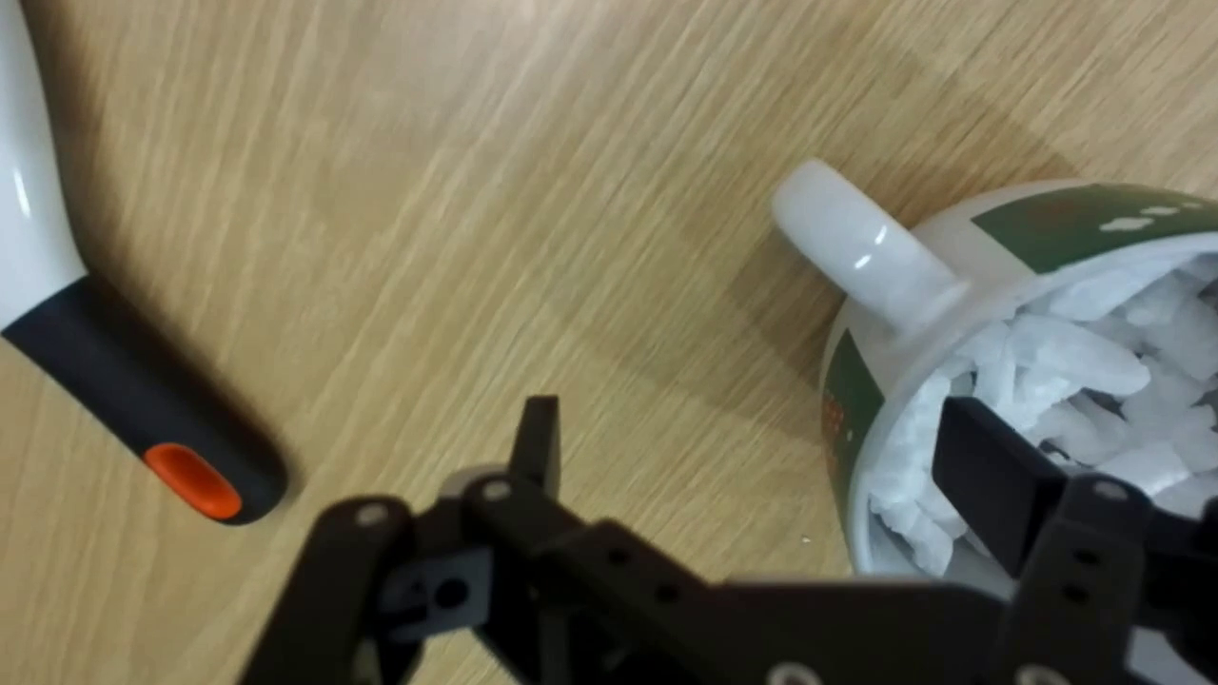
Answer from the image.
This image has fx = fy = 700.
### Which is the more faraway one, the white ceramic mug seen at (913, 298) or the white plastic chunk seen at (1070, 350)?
white plastic chunk

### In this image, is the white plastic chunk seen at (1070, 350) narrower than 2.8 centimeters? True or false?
true

